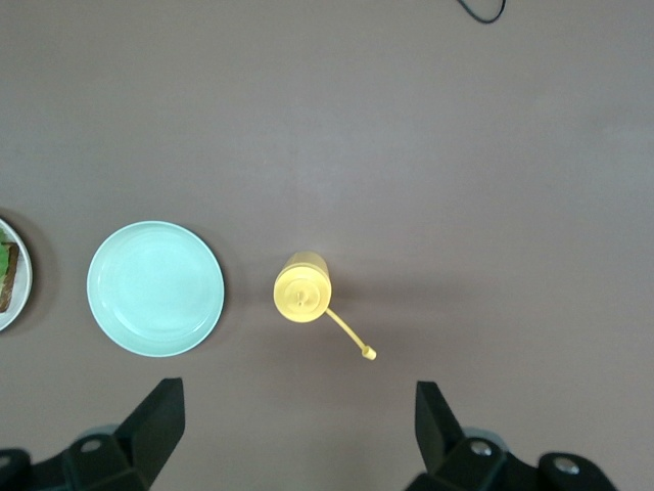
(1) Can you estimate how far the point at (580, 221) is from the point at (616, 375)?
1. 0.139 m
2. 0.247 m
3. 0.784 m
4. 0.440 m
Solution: 2
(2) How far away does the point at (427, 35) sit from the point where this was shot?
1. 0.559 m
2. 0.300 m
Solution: 1
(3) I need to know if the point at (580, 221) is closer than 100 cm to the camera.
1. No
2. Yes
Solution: 2
